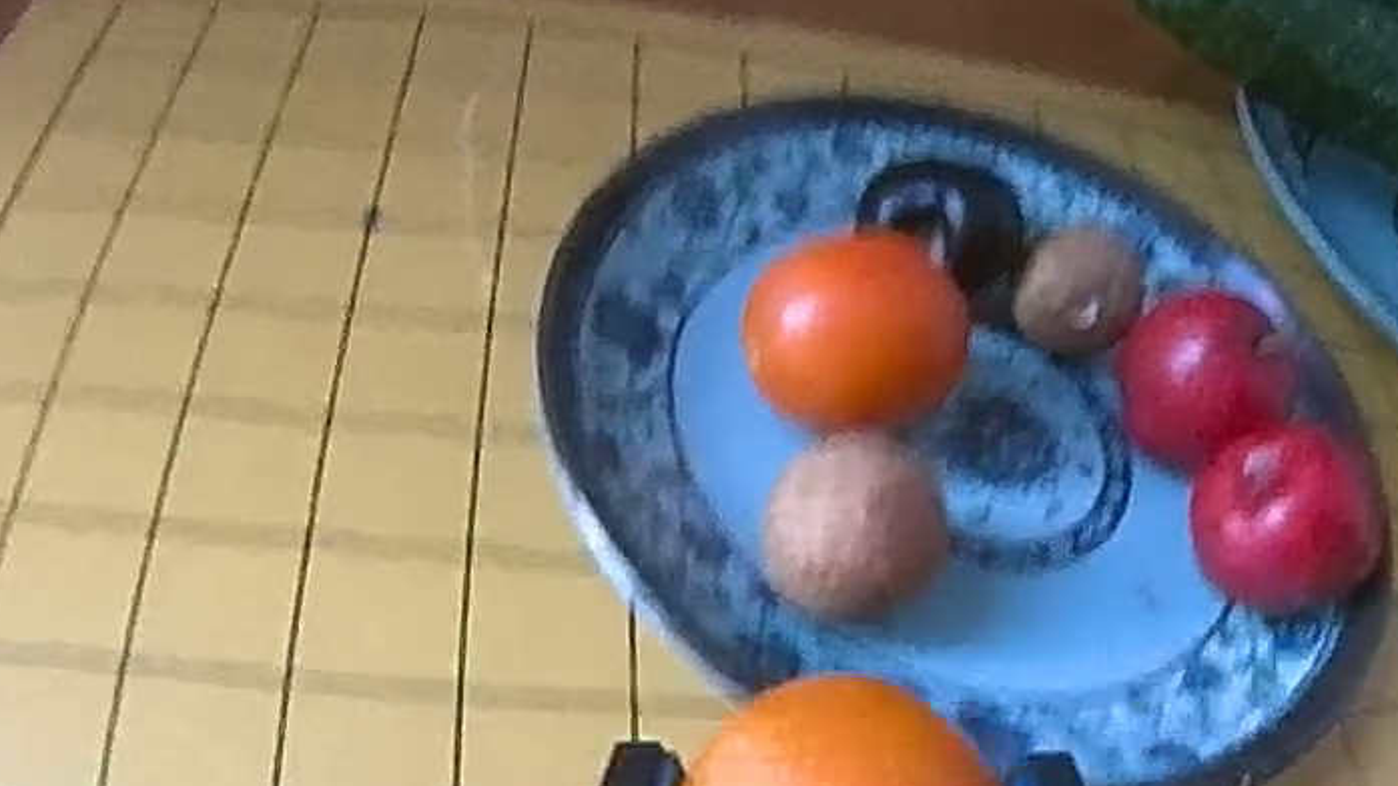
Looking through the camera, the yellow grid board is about 150 millimeters away.
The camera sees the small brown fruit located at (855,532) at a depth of 161 millimeters.
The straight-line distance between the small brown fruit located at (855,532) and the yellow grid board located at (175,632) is 94 millimeters.
